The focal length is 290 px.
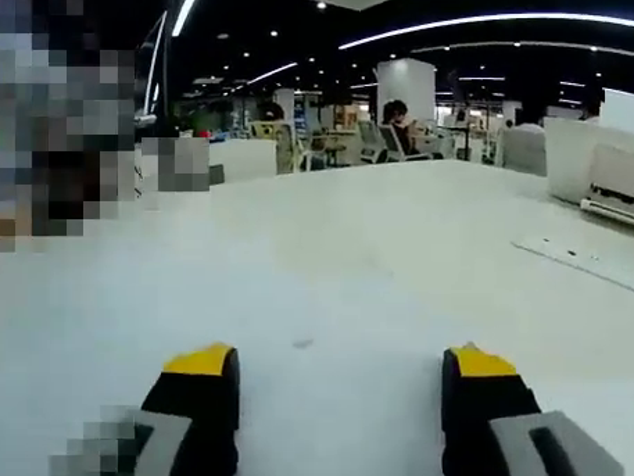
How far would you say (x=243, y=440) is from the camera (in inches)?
3.26

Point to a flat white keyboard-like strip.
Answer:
[623, 281]

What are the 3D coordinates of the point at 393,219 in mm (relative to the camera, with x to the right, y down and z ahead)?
(81, -19, 302)

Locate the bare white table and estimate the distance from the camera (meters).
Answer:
(354, 260), 0.218 meters

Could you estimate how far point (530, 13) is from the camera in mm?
2054

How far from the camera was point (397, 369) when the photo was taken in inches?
4.50

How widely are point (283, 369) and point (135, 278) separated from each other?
0.145 m

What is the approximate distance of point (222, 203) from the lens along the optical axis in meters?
0.389

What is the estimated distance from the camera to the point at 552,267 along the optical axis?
0.592 feet

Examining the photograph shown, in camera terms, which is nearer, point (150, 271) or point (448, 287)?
point (448, 287)

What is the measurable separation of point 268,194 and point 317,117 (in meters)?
4.807

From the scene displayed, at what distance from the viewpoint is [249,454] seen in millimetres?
77

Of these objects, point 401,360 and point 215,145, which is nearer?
point 401,360

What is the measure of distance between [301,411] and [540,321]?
0.452ft

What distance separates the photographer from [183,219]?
1.049ft

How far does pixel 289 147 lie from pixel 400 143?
1147 mm

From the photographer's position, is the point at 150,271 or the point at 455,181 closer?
the point at 150,271

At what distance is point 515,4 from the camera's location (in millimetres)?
2149

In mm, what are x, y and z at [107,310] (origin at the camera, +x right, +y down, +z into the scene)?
(-136, 48, 149)
